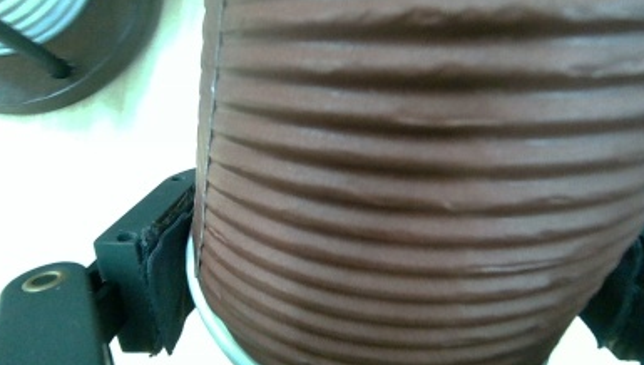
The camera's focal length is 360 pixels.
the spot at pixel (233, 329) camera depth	6.3 cm
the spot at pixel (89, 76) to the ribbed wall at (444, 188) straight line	15.6 cm
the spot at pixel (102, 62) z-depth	14.7 cm
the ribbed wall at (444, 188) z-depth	4.2 cm
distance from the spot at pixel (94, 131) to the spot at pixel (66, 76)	2.3 cm
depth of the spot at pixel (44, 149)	15.2 cm
